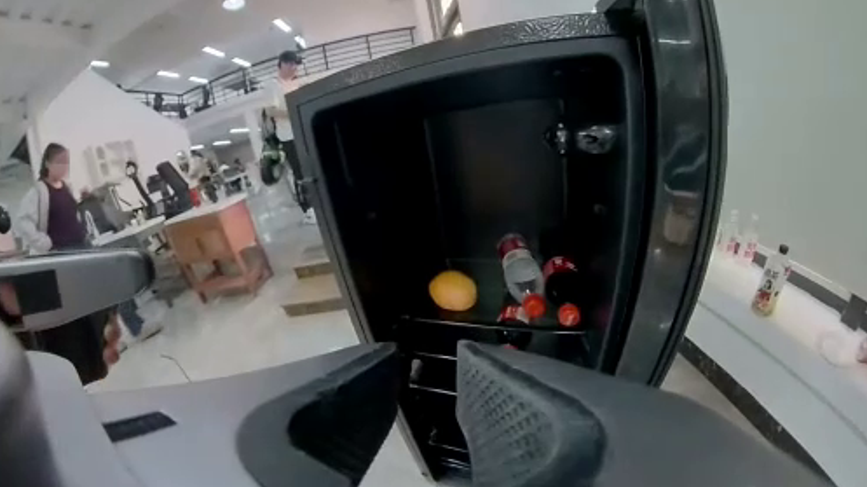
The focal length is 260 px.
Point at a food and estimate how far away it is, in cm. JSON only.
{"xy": [452, 292], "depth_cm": 42.8}
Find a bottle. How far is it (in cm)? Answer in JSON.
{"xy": [518, 266], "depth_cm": 45.8}
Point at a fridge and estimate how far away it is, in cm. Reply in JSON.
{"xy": [573, 130], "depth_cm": 24.0}
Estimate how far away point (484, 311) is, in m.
0.439
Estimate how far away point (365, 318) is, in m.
0.377
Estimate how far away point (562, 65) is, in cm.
19.6
